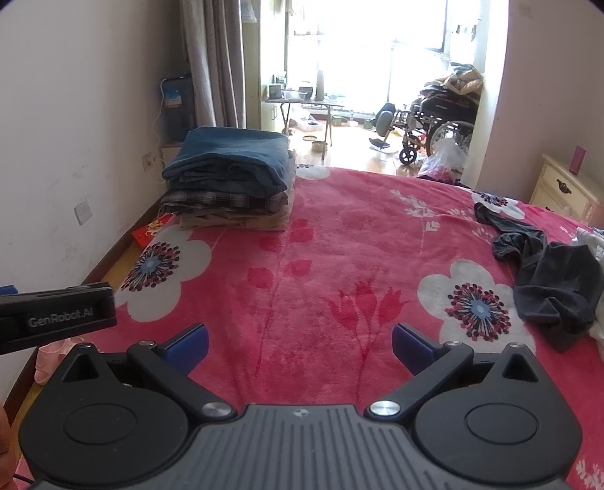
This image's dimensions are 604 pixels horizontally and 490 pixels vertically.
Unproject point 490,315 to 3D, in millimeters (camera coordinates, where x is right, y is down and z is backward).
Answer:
(320, 116, -405)

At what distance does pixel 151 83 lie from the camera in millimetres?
1202

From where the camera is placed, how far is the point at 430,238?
22.36 inches

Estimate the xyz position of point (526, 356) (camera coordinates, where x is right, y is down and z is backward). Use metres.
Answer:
(0.070, 0.034, -0.064)

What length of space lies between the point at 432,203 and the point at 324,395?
1.816 ft

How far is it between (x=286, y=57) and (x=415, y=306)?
8.132ft

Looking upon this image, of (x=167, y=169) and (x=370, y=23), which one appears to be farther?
(x=370, y=23)

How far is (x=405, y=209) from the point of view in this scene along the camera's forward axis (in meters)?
0.647

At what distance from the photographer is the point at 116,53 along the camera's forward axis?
2.937 feet

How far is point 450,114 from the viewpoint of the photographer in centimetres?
174.9

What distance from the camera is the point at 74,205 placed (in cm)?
90.7

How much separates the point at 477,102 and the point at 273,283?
1971 mm

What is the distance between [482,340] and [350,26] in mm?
3209

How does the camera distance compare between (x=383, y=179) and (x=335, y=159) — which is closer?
(x=383, y=179)

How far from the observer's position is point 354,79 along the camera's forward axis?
108.62 inches

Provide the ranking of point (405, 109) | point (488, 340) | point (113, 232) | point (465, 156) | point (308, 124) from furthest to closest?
point (308, 124) → point (405, 109) → point (465, 156) → point (113, 232) → point (488, 340)

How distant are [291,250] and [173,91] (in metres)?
1.254

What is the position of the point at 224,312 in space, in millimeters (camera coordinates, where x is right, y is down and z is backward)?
(-114, 97, -403)

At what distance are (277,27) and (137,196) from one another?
1679mm

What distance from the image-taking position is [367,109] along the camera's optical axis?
289.3 cm

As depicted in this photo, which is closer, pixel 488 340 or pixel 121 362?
pixel 121 362

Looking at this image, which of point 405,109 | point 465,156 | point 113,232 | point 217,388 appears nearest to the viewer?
point 217,388

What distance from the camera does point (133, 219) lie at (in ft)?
4.344
